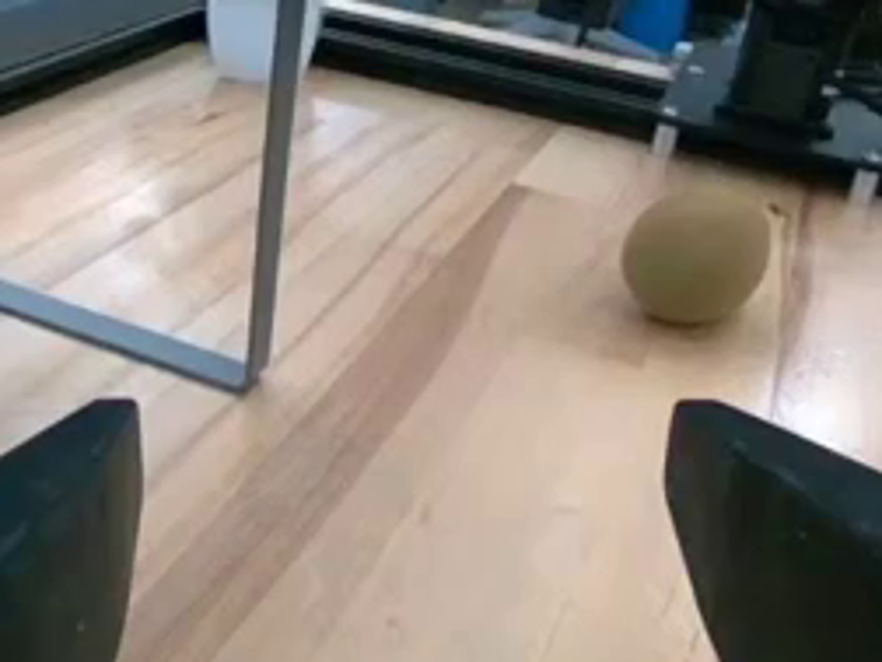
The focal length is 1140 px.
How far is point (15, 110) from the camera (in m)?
0.594
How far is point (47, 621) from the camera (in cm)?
8.0
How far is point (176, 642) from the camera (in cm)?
27.6
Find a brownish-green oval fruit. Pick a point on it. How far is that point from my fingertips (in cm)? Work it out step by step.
Where the fingertips would meet: at (415, 462), depth ≈ 11.0 cm
Brownish-green oval fruit: at (694, 257), depth ≈ 43.9 cm
Forward = object depth - fingertip depth = 43.9 - 11.0 = 32.9 cm
Right of the fingertips ≈ 13.9 cm
Down from the fingertips ≈ -2.2 cm
Distance = √(forward² + right² + down²) = √(32.9² + 13.9² + (-2.2)²) = 35.8 cm
